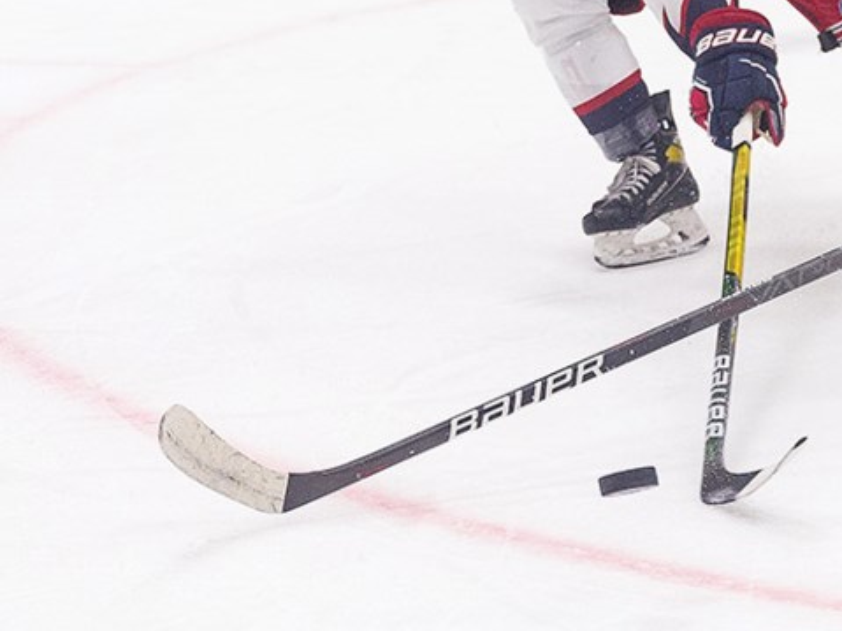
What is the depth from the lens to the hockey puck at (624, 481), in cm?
396.7
